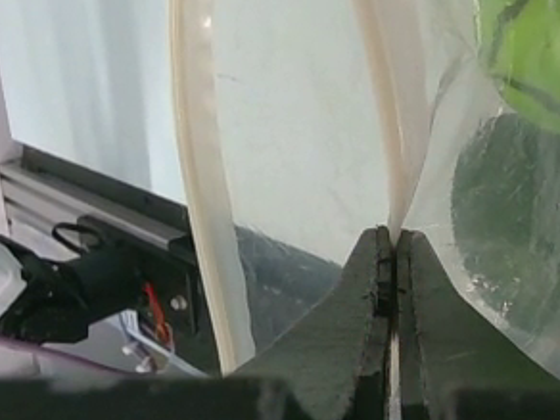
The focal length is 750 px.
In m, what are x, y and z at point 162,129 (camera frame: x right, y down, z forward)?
(-0.099, -0.070, 0.667)

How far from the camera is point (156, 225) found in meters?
0.727

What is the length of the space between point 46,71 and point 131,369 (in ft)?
1.036

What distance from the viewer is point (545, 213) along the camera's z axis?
6.52 inches

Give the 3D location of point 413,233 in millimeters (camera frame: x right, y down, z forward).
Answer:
(24, 4, 136)

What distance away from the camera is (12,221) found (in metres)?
0.984

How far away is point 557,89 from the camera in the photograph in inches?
6.09

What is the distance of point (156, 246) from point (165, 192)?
0.050 meters

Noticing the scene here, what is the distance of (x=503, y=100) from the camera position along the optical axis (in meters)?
0.152

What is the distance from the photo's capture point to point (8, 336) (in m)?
0.644

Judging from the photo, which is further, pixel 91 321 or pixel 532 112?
pixel 91 321

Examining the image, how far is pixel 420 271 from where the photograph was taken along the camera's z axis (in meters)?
0.115

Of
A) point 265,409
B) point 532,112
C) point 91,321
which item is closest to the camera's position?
point 265,409

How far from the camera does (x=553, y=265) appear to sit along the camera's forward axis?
171 millimetres

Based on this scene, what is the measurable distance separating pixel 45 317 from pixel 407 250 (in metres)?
0.581

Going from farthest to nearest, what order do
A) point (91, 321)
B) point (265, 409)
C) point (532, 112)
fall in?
point (91, 321) > point (532, 112) > point (265, 409)

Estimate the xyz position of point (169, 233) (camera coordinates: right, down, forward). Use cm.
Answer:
(-9.7, 1.9, 71.0)

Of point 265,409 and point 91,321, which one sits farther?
point 91,321

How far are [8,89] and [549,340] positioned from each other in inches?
32.19

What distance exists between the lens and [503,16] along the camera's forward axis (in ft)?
0.484

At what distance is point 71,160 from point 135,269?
159mm

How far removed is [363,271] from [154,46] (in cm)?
55.5
